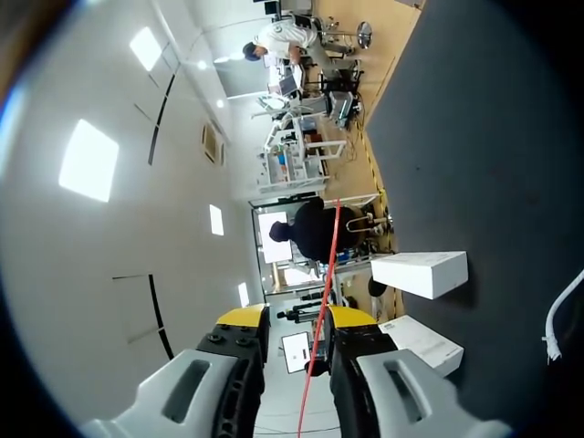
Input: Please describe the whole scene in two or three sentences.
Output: A gripper with yellow-tipped fingers is seen at the edge of a sideways, fisheye view, with a thin red strand visible in front of it. A dark surface holds two white boxes and a white cord. Beyond it is a bright room with white walls, ceiling lights, a light brown floor, equipment and seated people, one of whom wears dark clothing and faces away from the camera.
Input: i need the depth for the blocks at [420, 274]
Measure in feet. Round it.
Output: ~1 ft
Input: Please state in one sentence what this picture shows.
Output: The picture is a sideways, wide-angle view past a two-fingered gripper toward a dark surface bearing white boxes, with people seated in a bright room in the background.
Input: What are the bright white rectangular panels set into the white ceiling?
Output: Ceiling lights.
